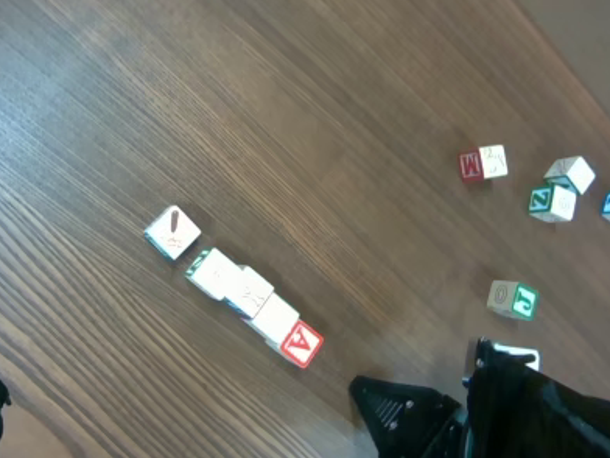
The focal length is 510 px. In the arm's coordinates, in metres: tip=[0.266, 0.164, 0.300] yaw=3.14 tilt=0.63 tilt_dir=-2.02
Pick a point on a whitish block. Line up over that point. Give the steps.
Whitish block: pixel (173, 232)
Going straight down, the gripper lands at: (120, 285)
Offset right in the image: about 0.036 m
Offset up in the image: about 0.041 m
Image right, in the arm's axes = (cos(yaw), sin(yaw)) = (cos(3.14), sin(3.14)) = (-1.000, 0.002)
Image up, in the arm's axes = (-sin(yaw), cos(yaw)) = (-0.002, -1.000)
Move = offset right * image right + offset up * image up = 0.036 * (-1.000, 0.002) + 0.041 * (-0.002, -1.000) = (-0.036, -0.041) m
Target = tip + move = (0.266, 0.164) + (-0.036, -0.041) = (0.230, 0.123) m
Length of the move = sqrt((-0.036)^2 + (-0.041)^2) = 0.055 m
Lined up already (within 0.02 m)? 0.055 >= 0.02, so no
